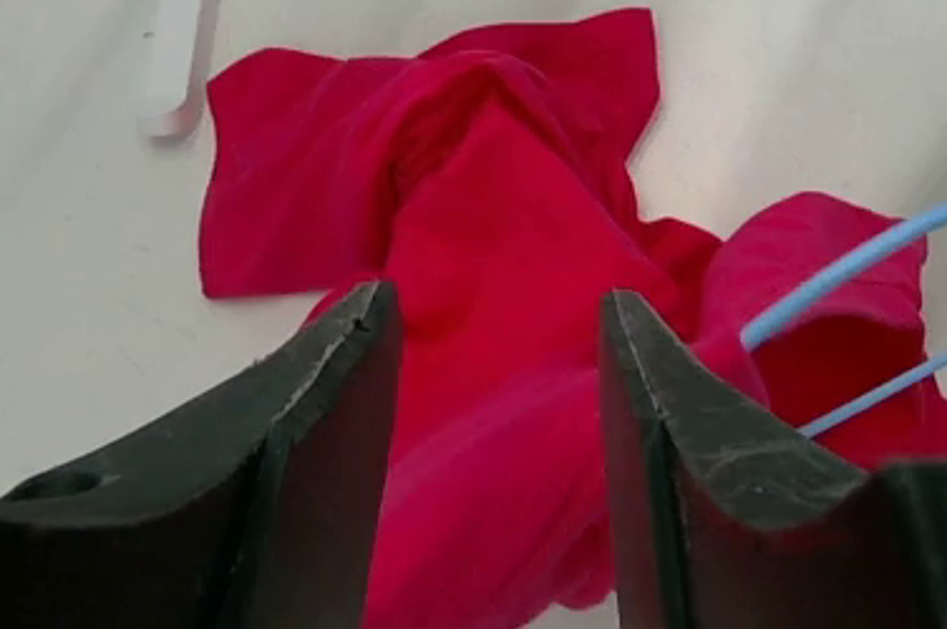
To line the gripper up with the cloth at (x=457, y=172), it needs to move 3 cm left.
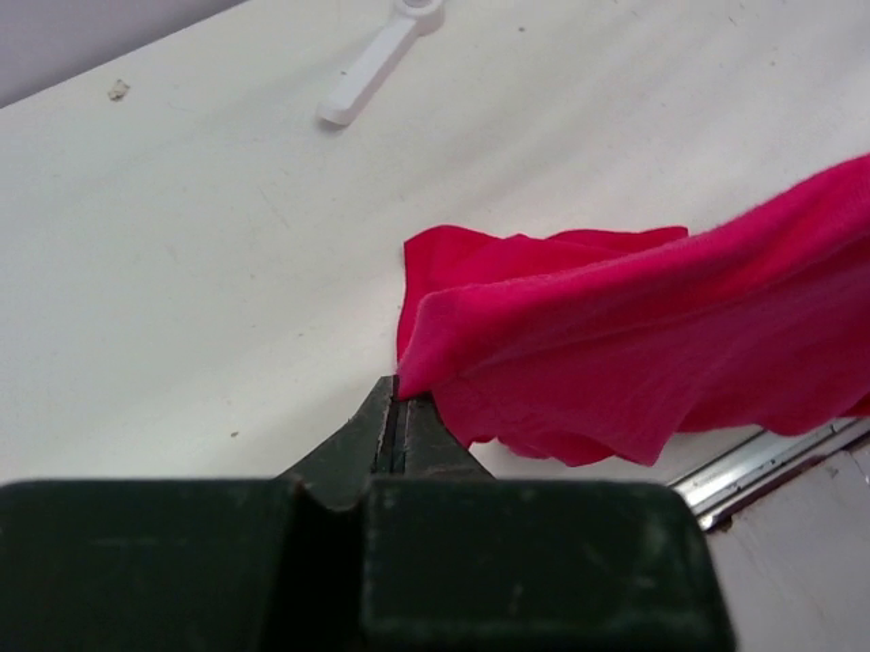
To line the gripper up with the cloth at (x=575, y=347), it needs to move 4 cm right.
